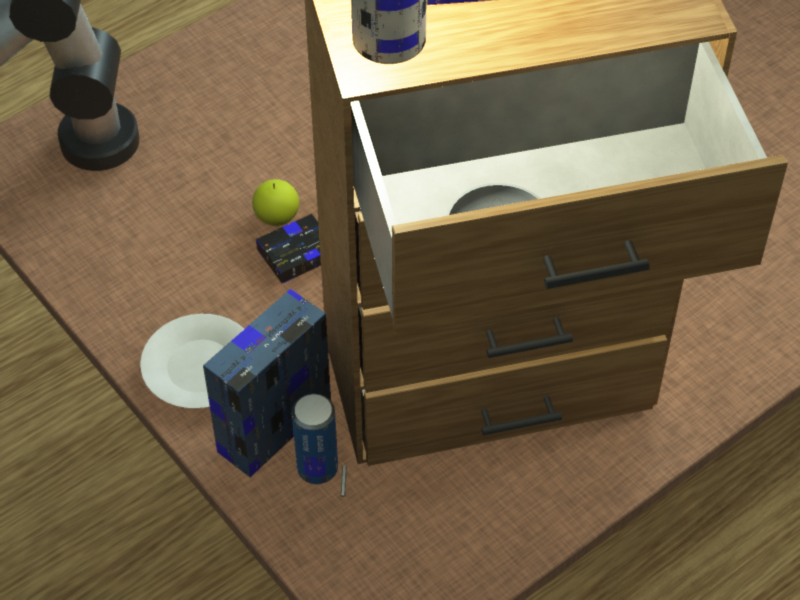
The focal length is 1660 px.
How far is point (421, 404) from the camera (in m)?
2.04
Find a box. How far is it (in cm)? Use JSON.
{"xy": [292, 248], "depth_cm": 231.8}
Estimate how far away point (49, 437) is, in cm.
298.1
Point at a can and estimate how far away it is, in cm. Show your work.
Position in the image: (315, 438)
Endpoints: (294, 440), (336, 437)
Apparent size = sqrt((336 - 294)^2 + (440 - 437)^2) = 42 px
Real size: about 5.2 cm
Distance = focal length * real size / apparent size = 1660 * 5.2 / 42 = 205.5 cm
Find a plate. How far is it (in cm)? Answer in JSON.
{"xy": [185, 357], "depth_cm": 222.9}
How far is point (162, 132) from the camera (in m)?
2.49
